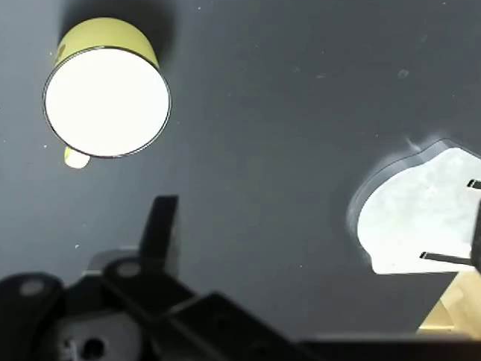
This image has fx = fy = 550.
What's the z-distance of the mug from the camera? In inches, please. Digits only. 16.7
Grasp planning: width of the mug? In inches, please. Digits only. 3.6
